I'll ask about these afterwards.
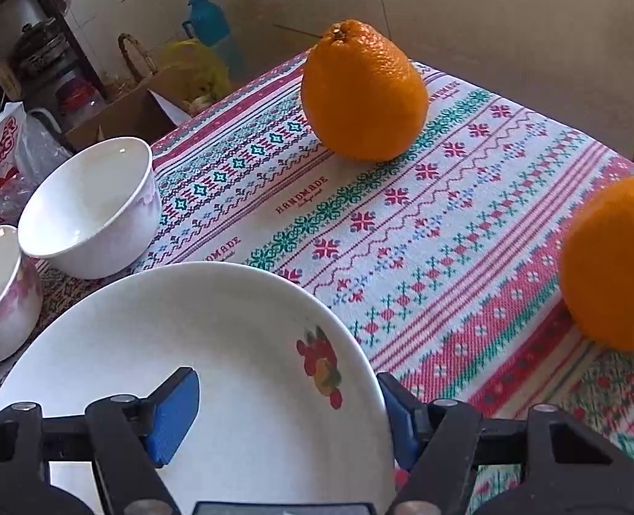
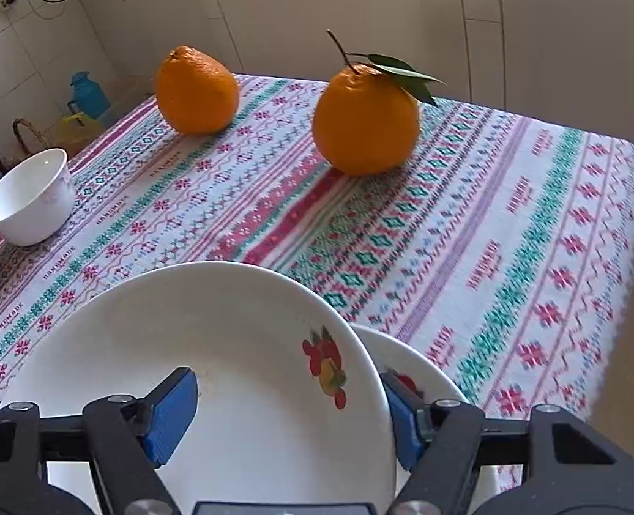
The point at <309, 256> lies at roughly 30.1 centimetres from the camera.
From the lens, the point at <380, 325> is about 25.2 centimetres away.
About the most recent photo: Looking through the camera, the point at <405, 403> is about 11.2 centimetres away.
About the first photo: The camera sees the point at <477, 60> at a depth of 99.3 centimetres.
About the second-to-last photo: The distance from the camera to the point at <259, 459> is 13.9 centimetres.
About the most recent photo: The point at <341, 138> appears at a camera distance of 31.4 centimetres.
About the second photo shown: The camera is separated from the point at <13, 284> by 36.1 centimetres.
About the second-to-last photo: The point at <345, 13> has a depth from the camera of 126.4 centimetres.
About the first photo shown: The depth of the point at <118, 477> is 6.1 centimetres.
